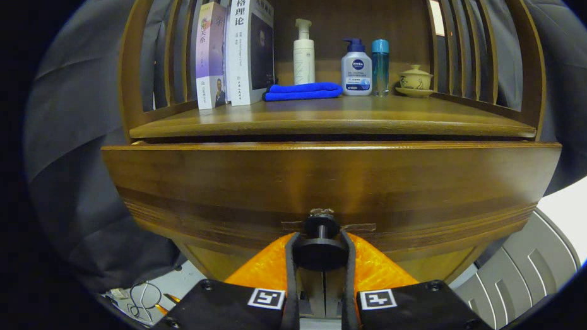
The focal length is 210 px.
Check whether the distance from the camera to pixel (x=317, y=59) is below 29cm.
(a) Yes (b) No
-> b
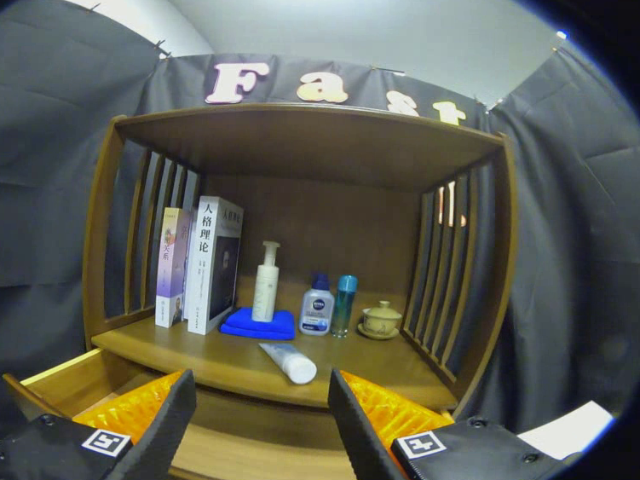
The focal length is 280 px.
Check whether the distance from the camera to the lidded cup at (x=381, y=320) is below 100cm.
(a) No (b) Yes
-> b
